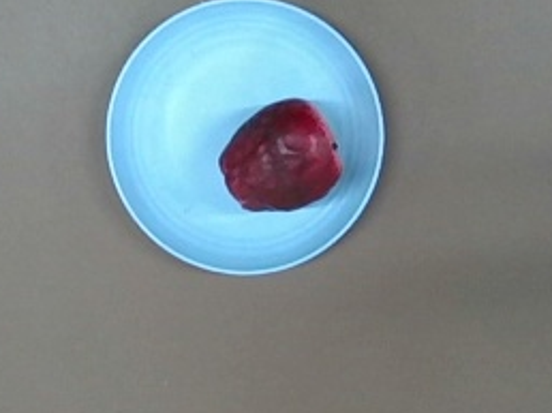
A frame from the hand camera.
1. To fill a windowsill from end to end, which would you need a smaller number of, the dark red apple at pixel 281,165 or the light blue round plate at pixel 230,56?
the light blue round plate
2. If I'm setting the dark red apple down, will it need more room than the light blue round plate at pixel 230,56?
no
